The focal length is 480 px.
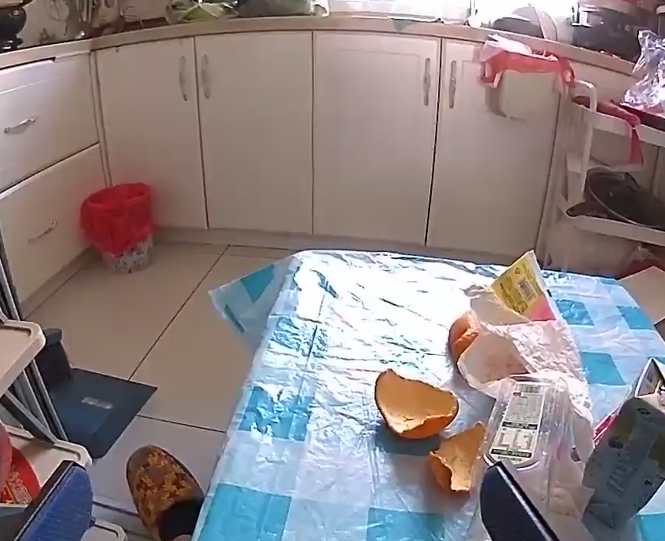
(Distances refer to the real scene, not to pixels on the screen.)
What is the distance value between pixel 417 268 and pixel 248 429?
349 mm

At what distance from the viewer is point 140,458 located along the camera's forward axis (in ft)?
2.290

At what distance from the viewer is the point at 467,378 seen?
0.401m

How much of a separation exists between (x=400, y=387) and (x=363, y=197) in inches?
45.41

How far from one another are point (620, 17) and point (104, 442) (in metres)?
1.979

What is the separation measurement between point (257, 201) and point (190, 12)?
66.2 centimetres

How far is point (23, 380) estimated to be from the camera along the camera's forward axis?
56.6 centimetres

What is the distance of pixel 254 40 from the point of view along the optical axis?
1323 mm

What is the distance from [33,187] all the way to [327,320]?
1112mm

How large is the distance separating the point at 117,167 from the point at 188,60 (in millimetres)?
466

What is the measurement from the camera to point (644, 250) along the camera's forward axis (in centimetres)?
117.1

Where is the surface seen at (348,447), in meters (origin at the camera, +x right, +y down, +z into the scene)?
(0.014, 0.139, 0.365)

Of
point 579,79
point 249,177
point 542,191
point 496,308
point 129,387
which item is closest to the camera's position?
point 496,308

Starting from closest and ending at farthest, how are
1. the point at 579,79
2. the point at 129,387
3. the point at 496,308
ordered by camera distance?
the point at 496,308 < the point at 129,387 < the point at 579,79

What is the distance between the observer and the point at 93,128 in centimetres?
147.0

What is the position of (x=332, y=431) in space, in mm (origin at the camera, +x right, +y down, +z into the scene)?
(1, 131, 381)

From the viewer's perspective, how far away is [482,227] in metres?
1.485

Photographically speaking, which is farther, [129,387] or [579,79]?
[579,79]

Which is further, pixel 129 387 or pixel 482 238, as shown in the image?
pixel 482 238

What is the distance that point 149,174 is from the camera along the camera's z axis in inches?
61.25

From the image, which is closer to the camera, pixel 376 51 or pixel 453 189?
pixel 376 51

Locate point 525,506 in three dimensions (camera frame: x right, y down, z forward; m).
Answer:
(0.042, 0.047, 0.087)

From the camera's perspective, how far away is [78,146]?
4.593 ft
